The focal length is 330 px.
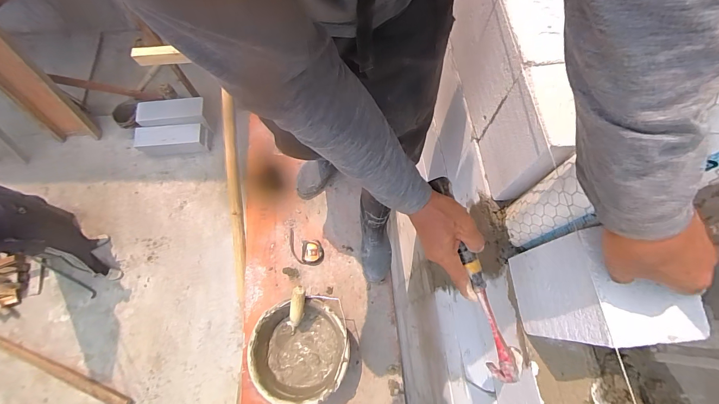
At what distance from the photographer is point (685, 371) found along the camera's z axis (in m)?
0.410

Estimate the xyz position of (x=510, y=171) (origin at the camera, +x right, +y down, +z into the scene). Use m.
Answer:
(0.232, -0.046, 0.504)

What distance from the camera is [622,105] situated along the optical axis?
0.201m

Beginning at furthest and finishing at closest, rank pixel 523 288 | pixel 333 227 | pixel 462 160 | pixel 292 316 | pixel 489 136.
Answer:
pixel 333 227 > pixel 292 316 > pixel 462 160 > pixel 489 136 > pixel 523 288

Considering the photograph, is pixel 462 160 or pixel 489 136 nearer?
pixel 489 136

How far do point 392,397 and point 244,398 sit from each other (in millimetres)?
431

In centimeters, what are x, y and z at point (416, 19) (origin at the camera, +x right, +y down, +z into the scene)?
(7.9, -25.1, 45.2)

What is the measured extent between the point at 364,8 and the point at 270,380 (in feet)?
2.802

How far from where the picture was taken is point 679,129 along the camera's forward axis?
0.201 meters

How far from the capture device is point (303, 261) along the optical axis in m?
1.038

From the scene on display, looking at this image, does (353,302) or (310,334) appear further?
(353,302)

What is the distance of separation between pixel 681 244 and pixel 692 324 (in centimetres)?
14.3

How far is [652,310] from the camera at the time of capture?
332mm

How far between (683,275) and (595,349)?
1.019 ft

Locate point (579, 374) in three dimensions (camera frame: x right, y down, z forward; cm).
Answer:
(33.0, 25.9, 49.3)

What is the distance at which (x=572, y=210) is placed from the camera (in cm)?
38.5

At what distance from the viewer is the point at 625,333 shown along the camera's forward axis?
0.324m

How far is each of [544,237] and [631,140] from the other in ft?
0.936

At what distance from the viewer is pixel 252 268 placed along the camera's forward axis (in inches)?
41.64

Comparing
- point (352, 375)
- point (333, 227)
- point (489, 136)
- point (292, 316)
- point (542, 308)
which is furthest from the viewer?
point (333, 227)

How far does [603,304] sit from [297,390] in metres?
0.746

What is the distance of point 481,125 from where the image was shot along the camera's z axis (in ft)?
1.950

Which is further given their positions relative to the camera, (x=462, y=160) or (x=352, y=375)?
(x=352, y=375)
